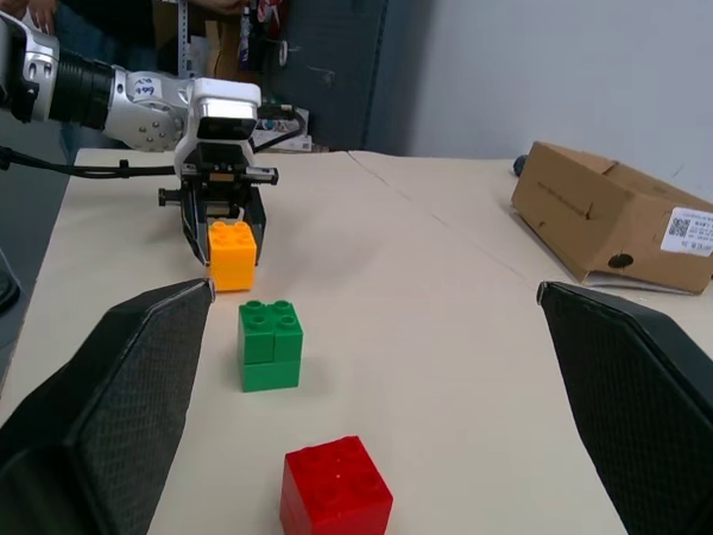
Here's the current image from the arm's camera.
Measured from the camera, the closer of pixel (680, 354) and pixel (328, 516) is pixel (680, 354).
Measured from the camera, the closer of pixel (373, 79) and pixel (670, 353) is pixel (670, 353).
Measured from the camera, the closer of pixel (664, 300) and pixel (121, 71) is pixel (121, 71).
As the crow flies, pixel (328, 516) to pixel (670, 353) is 12.7 centimeters.
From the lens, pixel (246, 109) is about 32.5 centimeters away.
